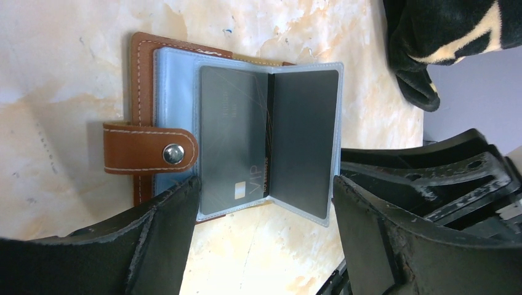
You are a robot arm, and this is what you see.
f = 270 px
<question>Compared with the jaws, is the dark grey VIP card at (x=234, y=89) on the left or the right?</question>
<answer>For the dark grey VIP card, it's left.</answer>
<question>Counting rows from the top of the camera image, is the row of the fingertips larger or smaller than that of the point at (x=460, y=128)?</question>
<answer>The row number is larger for the fingertips.</answer>
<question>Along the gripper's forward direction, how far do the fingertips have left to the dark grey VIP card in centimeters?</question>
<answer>Looks like 4.7 centimetres.</answer>
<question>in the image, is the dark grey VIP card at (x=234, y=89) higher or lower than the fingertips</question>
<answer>The dark grey VIP card at (x=234, y=89) is higher in the image.</answer>
